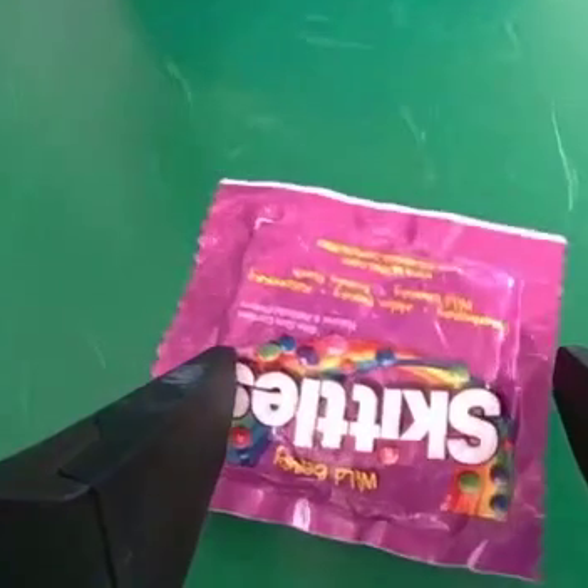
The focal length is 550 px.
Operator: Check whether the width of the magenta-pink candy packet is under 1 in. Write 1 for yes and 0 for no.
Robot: 0
